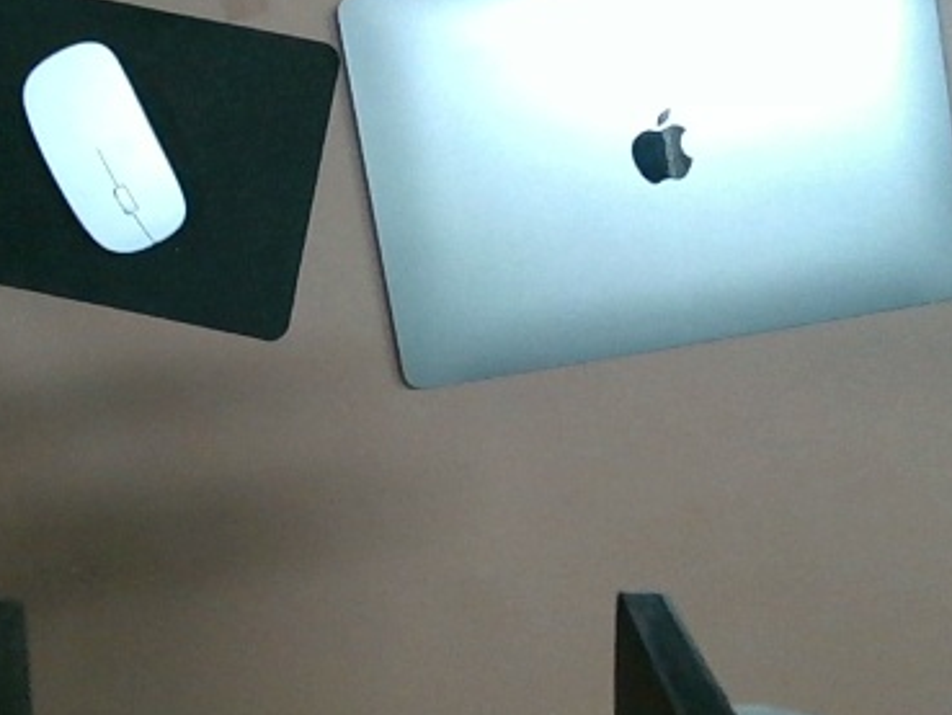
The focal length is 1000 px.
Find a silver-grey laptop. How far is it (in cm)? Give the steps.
Pixel: (672, 140)
Endpoints: (371, 195), (945, 92)
Size in the image = sqrt((945 - 371)^2 + (195 - 92)^2) = 583 px
Actual size: about 30.2 cm
Distance = focal length * actual size / size in the image = 1000 * 30.2 / 583 = 51.8 cm
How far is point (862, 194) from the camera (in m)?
0.520
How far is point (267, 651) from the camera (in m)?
0.562
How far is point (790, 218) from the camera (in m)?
0.523
